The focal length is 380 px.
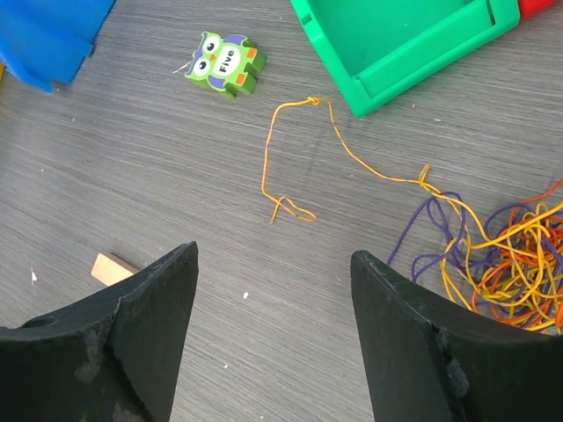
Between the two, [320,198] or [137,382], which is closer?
[137,382]

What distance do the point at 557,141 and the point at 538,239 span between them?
0.309ft

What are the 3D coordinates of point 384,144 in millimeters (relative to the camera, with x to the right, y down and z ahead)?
(80, -52, 296)

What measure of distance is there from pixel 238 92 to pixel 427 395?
1.077 feet

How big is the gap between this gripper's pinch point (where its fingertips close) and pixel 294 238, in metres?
0.165

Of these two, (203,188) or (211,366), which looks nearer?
(211,366)

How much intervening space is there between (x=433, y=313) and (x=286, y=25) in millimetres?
329

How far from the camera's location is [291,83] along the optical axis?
1.105 feet

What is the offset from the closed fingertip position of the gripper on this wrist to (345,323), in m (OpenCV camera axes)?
(0.052, 0.067, 0.138)

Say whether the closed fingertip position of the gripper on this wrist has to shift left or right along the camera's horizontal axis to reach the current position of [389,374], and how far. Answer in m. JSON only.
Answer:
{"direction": "right", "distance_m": 0.031}

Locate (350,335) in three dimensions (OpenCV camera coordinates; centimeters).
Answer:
(5.2, 9.3, 28.4)

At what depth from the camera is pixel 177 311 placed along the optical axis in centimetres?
12.1

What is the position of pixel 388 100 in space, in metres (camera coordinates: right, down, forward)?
(0.084, -0.087, 0.300)

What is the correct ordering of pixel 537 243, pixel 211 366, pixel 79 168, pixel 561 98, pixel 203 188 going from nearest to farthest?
1. pixel 537 243
2. pixel 561 98
3. pixel 211 366
4. pixel 203 188
5. pixel 79 168

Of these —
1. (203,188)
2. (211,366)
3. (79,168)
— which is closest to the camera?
(211,366)

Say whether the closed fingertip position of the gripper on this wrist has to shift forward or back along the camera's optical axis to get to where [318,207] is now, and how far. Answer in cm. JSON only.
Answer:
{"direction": "forward", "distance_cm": 16.1}

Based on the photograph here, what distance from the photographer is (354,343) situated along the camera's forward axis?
0.283 meters

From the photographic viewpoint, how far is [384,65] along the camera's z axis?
25.8 cm

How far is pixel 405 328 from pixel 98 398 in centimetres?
6.4

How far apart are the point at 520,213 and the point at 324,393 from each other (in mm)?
189

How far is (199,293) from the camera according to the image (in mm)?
342

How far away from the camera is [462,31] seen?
247mm

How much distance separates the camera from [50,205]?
0.440 m

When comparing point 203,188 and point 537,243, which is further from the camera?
point 203,188

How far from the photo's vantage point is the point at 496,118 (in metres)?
0.267

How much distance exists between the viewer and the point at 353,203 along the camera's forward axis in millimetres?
299

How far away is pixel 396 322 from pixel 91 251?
0.389 m
